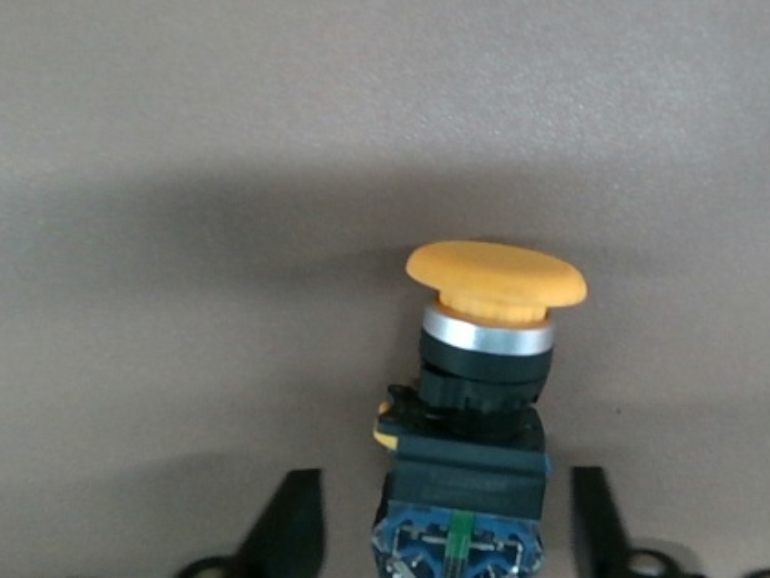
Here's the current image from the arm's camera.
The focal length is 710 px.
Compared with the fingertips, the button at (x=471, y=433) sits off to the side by 6 millimeters to the right.
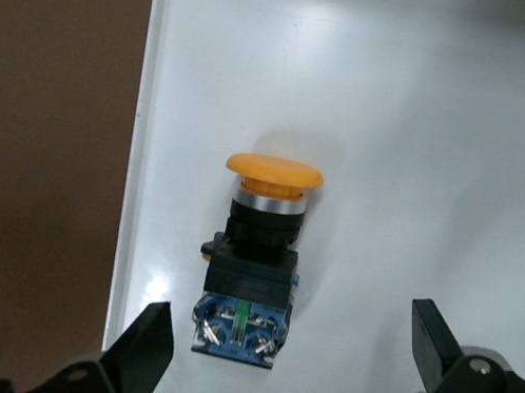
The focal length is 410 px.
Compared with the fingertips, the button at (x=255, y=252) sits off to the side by 16 millimeters to the left.
